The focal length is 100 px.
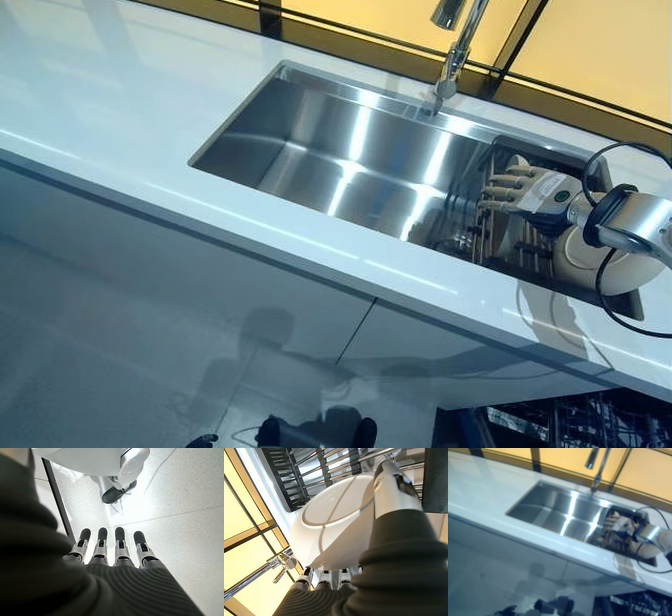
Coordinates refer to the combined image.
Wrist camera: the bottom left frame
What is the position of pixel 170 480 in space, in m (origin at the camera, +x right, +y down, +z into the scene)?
(0.301, -0.232, 0.462)

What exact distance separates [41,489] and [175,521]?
61.9 centimetres

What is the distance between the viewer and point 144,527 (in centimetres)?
54.1

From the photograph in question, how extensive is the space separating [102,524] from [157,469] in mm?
354

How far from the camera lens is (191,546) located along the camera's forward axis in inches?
20.51

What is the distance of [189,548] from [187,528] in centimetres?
10.6

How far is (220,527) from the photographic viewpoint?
46.8cm

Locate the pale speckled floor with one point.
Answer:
[181, 500]

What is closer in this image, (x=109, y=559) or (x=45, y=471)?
(x=45, y=471)

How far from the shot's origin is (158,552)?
564mm

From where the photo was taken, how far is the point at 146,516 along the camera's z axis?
0.524 metres

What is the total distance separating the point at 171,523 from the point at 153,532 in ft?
0.284

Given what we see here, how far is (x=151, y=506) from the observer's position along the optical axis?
50.7 cm

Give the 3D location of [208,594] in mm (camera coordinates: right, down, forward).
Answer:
(595, 349, 566)

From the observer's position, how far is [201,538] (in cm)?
50.0

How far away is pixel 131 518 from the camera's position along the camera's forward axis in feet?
1.773
